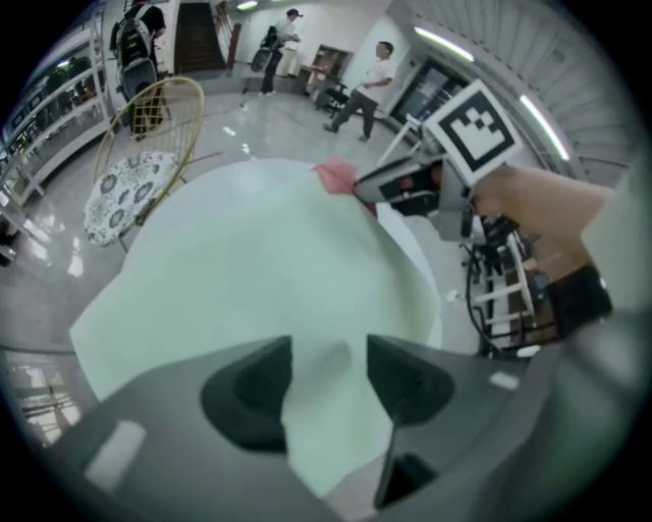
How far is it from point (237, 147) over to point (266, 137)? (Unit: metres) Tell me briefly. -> About 0.38 m apart.
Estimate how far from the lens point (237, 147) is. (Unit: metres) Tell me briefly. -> It's roughly 1.10 m from the lens.
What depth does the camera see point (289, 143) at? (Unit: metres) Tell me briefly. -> Roughly 1.38 m from the viewpoint.
